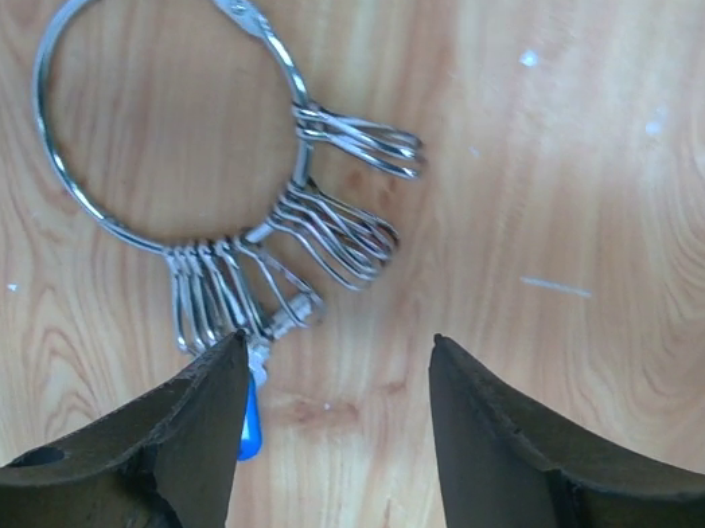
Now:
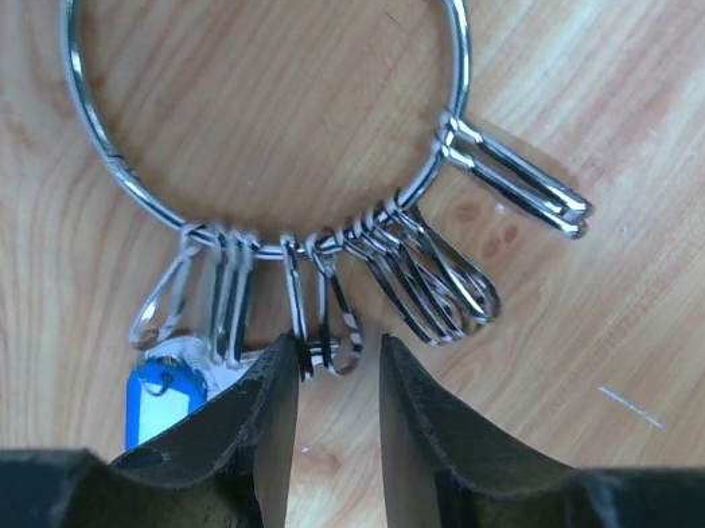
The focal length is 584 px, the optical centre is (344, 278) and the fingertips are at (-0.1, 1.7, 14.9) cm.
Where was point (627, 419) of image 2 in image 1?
[559, 298]
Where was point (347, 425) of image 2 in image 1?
[348, 375]
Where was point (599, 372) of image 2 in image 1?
[515, 267]
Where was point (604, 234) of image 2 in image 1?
[459, 160]
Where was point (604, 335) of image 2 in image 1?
[503, 235]
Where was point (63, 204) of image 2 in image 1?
[92, 275]
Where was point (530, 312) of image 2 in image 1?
[437, 237]
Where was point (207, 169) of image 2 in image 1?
[171, 212]
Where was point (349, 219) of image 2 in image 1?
[271, 210]
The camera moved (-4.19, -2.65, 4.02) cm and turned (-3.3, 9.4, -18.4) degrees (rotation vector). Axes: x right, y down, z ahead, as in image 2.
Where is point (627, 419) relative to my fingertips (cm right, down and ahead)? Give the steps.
Same point in image 1: (559, 298)
Lens distortion: small
With the camera's turn undone = (559, 298) rotated by (3.3, -9.4, 18.4) degrees = (446, 314)
Parallax in x = 446 - 627 = -181 px
Pixels from centre = 446 - 344 = 102 px
Depth = (focal length × move right - pixels from centre × move ahead) / parallax = (584 × (-4.19) - 102 × 4.02) / (-181) = (-2446.96 - 410.04) / (-181) = -2857 / (-181) = 15.8 cm
Right of the camera = (x - centre x) × depth / focal length = (627 - 344) × 15.8 / 584 = 7.7 cm
Down from the camera = (y - centre y) × depth / focal length = (419 - 278) × 15.8 / 584 = 3.8 cm
Offset = (right, down, depth) - fingertips = (7.7, 3.8, 15.8) - (-0.1, 1.7, 14.9) = (7.8, 2.1, 0.9) cm
Is that point where the fingertips would close? no
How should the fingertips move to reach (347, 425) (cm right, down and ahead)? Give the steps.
Same point in image 1: (348, 375)
Lens distortion: small
With the camera's turn undone = (348, 375) rotated by (3.3, -9.4, 18.4) degrees = (227, 323)
Parallax in x = 227 - 347 = -120 px
Pixels from centre = 227 - 344 = -117 px
Depth = (focal length × move right - pixels from centre × move ahead) / parallax = (584 × (-4.19) - (-117) × 4.02) / (-120) = (-2446.96 - (-470.34)) / (-120) = -1976.62 / (-120) = 16.5 cm
Right of the camera = (x - centre x) × depth / focal length = (347 - 344) × 16.5 / 584 = 0.1 cm
Down from the camera = (y - centre y) × depth / focal length = (425 - 278) × 16.5 / 584 = 4.2 cm
Offset = (right, down, depth) - fingertips = (0.1, 4.2, 16.5) - (-0.1, 1.7, 14.9) = (0.2, 2.5, 1.6) cm
Is that point where the fingertips would close? no
